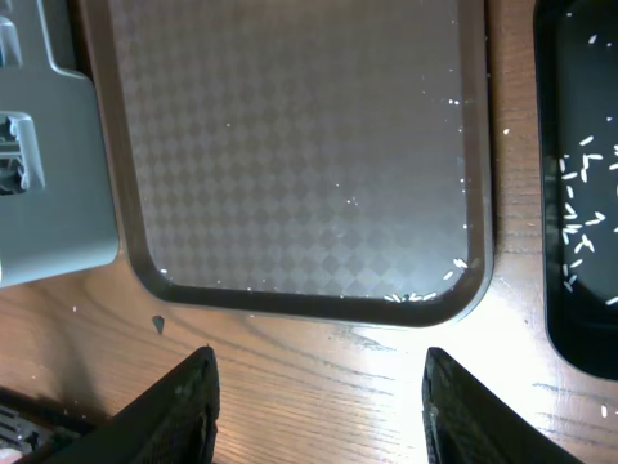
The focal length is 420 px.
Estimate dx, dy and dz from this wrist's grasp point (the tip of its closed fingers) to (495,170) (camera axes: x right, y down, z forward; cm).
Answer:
(10.1, -6.8, 13.2)

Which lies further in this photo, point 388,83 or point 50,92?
point 50,92

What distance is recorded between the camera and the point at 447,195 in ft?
0.791

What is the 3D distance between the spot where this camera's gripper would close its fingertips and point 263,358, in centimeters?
25.7

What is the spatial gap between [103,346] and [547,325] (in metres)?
0.418

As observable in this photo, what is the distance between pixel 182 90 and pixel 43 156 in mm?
128

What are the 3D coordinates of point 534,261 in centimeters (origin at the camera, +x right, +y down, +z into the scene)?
(12.4, 1.6, 22.6)

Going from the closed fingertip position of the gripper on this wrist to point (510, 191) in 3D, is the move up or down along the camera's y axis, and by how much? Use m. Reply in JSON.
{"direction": "up", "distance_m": 0.057}

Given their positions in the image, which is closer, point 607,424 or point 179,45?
point 607,424

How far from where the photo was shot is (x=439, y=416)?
0.086m

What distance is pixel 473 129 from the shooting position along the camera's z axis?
227mm

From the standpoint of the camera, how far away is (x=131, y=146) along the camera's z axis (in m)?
0.358

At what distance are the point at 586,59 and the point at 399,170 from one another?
0.106m

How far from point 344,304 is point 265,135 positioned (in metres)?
0.129

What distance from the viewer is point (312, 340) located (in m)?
0.313

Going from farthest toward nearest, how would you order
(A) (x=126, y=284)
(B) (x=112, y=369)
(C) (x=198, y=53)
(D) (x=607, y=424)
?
(B) (x=112, y=369) → (A) (x=126, y=284) → (C) (x=198, y=53) → (D) (x=607, y=424)

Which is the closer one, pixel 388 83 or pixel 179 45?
pixel 388 83

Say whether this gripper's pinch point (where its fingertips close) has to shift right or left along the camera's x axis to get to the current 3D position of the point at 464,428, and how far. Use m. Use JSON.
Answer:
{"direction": "right", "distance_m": 0.026}

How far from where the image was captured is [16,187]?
32.9 centimetres

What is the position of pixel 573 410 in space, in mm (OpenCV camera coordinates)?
(149, 101, 232)

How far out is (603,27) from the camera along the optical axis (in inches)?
7.55

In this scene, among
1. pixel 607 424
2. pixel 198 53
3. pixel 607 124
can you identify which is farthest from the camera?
pixel 198 53

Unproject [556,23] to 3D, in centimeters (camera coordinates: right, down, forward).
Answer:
(12.1, -10.1, 19.9)

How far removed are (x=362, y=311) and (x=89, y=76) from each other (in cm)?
31.1

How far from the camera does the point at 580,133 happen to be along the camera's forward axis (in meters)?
0.204

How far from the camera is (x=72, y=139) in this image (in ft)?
1.173

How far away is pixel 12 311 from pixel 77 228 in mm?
254
